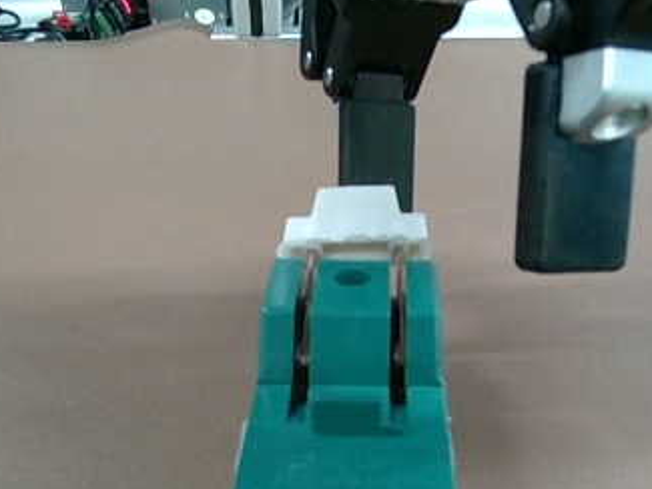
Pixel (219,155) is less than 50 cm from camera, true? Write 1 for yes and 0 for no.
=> 1
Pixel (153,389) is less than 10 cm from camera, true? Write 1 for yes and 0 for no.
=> 0
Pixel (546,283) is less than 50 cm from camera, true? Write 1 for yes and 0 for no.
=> 1
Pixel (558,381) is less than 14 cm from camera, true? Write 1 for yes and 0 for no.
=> 0
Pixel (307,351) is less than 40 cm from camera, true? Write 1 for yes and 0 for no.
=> 1
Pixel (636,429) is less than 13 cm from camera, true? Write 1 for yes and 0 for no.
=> 0
